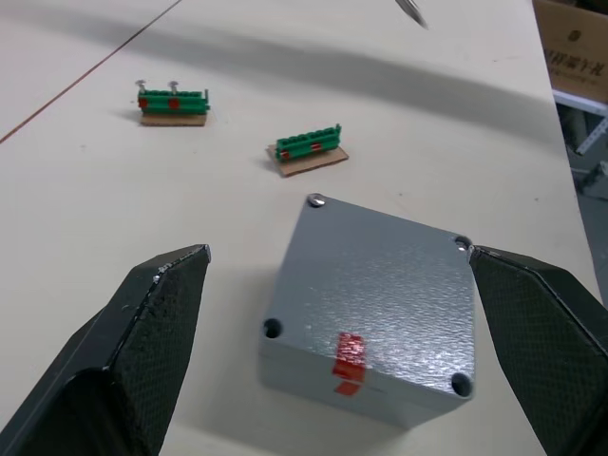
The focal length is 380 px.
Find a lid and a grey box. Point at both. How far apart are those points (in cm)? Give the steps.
Lid: at (381, 280), depth ≈ 14.3 cm
Grey box: at (350, 366), depth ≈ 12.5 cm
Difference across the image ≈ 3.0 cm
Depth difference = 14.3 - 12.5 = 1.8 cm
Straight-line distance = √(difference across the image² + depth difference²) = √(3.0² + 1.8²) = 3.5 cm
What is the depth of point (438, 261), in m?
0.153
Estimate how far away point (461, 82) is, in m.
0.358
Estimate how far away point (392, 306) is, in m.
0.137
